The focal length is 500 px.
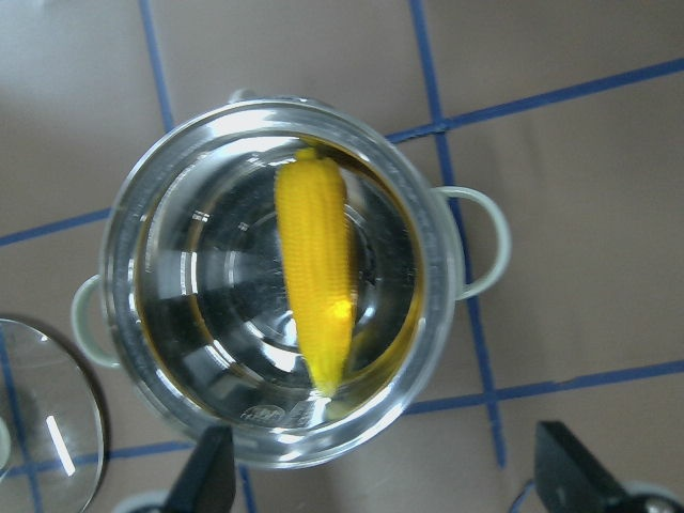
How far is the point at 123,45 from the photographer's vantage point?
0.477m

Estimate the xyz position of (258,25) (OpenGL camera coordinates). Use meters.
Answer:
(-0.078, 0.214, -0.454)

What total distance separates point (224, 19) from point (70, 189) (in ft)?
0.744

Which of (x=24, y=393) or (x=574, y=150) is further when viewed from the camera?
(x=24, y=393)

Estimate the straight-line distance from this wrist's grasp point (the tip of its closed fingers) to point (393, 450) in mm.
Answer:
321

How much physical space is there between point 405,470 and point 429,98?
0.336 metres

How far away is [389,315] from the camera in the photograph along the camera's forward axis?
393 mm

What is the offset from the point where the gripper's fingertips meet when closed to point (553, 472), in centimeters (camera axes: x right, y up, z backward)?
(4.5, 0.0, 2.6)

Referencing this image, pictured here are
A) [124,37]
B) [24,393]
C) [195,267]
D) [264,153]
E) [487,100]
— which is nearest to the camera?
[264,153]

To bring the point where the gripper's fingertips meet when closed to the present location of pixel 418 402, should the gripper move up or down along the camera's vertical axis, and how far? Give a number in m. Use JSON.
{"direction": "down", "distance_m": 0.073}

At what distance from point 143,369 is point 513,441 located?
1.037ft

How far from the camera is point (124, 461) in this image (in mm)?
503

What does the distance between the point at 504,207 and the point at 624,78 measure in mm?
141

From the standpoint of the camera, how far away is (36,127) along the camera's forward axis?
0.498m

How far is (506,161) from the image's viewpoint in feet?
1.399

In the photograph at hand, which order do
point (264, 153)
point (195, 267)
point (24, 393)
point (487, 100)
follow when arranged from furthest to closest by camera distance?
point (24, 393)
point (487, 100)
point (195, 267)
point (264, 153)

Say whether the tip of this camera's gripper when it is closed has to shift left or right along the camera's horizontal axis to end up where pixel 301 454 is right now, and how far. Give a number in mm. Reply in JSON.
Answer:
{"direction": "left", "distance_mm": 39}

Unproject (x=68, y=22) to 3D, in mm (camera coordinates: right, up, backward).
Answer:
(-270, 232, -486)

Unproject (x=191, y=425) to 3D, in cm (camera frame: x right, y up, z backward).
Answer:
(-10.4, -11.5, -33.9)

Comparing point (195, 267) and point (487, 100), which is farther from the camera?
point (487, 100)

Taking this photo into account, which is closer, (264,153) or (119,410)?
(264,153)

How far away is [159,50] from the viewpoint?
471mm

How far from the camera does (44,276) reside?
50.6 centimetres

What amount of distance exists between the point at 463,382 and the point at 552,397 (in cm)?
7.6

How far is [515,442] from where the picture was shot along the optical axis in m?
0.439

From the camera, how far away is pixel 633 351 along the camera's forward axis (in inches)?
16.48

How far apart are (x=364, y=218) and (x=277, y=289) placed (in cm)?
10.0
